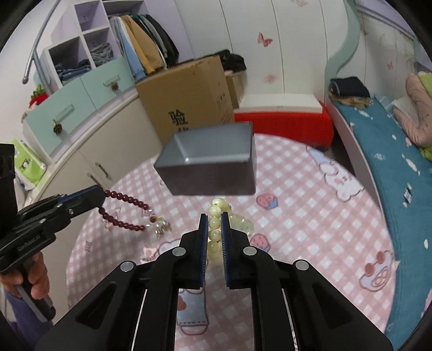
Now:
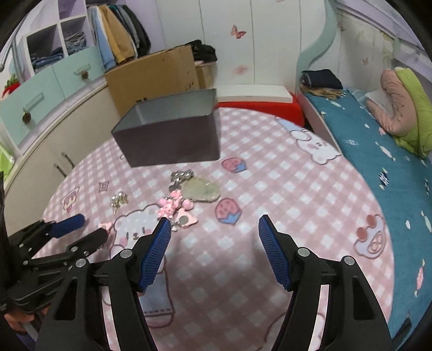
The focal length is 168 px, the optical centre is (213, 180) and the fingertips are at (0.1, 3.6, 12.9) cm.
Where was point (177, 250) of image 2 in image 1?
[215, 276]
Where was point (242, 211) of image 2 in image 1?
[271, 246]
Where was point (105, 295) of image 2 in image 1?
[143, 300]
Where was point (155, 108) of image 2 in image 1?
[196, 143]
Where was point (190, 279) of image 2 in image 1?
[224, 299]
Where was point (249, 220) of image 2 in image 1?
[276, 254]
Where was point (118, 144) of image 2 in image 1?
[161, 176]
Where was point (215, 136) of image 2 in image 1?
[252, 173]
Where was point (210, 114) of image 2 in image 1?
[249, 158]
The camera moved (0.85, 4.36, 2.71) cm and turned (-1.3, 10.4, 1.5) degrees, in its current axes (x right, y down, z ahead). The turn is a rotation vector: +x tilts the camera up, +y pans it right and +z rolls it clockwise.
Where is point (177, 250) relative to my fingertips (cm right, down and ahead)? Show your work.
In image 1: (215, 276)
Lens distortion: too large to triangulate
Depth by eye ≈ 15.1 cm
Right of the camera ≈ -3.5 cm
Down from the camera ≈ 6.9 cm
Offset = (right, down, depth) - fingertips = (-3.5, 6.9, 15.1) - (0.1, 3.6, 12.9) = (-3.6, 3.3, 2.2) cm
Would the fingertips close on that exact spot? no
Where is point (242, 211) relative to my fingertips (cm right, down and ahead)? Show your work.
In image 1: (271, 246)
Lens distortion: too large to triangulate
Depth by eye ≈ 17.1 cm
Right of the camera ≈ 3.1 cm
Down from the camera ≈ 3.3 cm
Offset = (right, down, depth) - fingertips = (3.1, 3.3, 17.1) - (0.1, 3.6, 12.9) = (3.0, -0.3, 4.2) cm
Would the fingertips close on that exact spot? no
